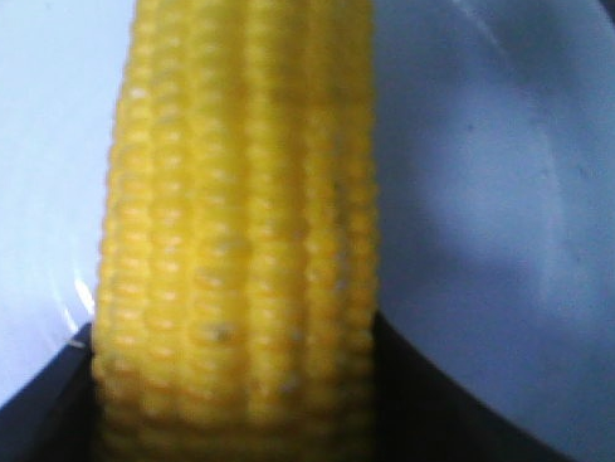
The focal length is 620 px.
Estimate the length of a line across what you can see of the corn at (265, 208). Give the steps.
Actual size ~ 4.3 cm
Edge pixels: (107, 205), (375, 211)
Apparent size = sqrt((375 - 107)**2 + (211 - 205)**2) = 268 px
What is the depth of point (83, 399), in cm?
9.1
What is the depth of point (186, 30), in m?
0.097
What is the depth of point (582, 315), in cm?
12.2
